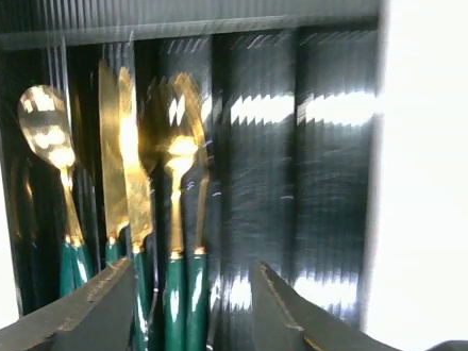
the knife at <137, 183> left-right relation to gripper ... left
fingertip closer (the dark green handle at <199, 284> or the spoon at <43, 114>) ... dark green handle
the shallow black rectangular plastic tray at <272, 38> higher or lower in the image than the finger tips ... higher
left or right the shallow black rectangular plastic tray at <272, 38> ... right
